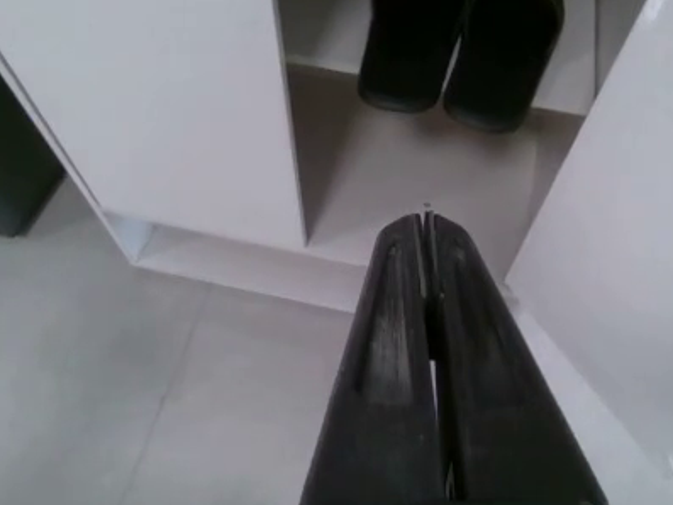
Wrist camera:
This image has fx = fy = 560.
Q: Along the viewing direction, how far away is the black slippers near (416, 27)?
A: approx. 49.7 cm
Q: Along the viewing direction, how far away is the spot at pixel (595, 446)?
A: approx. 64.1 cm
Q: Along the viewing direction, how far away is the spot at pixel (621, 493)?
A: approx. 60.9 cm
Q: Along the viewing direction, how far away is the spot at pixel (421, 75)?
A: approx. 48.1 cm
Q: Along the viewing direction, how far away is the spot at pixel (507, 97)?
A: approx. 45.9 cm
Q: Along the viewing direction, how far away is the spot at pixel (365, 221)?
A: approx. 69.0 cm
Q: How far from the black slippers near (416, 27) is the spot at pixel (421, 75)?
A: approx. 5.0 cm
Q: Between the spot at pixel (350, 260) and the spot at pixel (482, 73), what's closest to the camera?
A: the spot at pixel (482, 73)
